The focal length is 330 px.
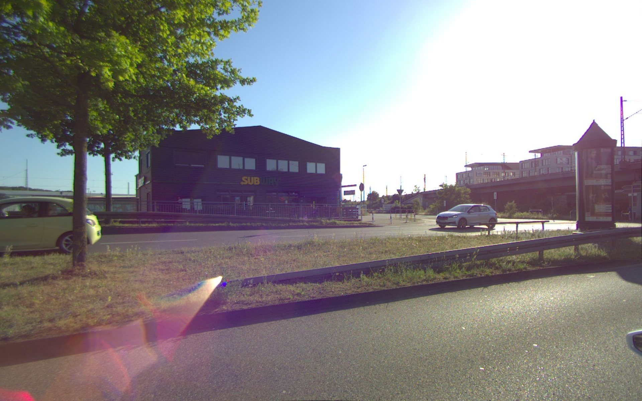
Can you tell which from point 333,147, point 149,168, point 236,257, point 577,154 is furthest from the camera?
point 333,147

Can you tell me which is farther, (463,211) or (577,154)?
(463,211)

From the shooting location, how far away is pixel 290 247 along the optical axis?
9.07 meters

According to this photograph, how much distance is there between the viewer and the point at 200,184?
2699cm

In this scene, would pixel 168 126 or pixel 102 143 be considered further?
pixel 102 143

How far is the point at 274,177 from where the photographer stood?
101 ft

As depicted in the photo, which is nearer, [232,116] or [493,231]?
[232,116]

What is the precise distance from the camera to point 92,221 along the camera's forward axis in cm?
877

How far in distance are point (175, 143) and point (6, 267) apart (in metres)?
21.6

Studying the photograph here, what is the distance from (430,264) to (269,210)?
15507 millimetres

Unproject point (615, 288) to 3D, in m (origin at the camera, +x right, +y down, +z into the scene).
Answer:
(5.20, 1.46, 5.87)

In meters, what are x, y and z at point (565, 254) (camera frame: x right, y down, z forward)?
(6.05, 1.23, 8.23)

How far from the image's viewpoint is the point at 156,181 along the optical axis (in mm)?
25055

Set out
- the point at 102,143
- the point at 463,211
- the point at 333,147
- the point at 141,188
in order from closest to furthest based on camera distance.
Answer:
the point at 102,143 < the point at 463,211 < the point at 141,188 < the point at 333,147

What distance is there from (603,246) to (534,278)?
575cm

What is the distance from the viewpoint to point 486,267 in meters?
6.54

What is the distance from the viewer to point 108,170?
14.8m

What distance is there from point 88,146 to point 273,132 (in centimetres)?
1786

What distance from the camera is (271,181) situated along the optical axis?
30.6 metres

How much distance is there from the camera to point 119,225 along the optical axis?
9104 millimetres

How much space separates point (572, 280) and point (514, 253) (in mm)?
1962

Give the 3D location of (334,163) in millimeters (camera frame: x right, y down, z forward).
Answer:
(1170, -3993, 34784)

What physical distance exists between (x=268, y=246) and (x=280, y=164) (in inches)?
907
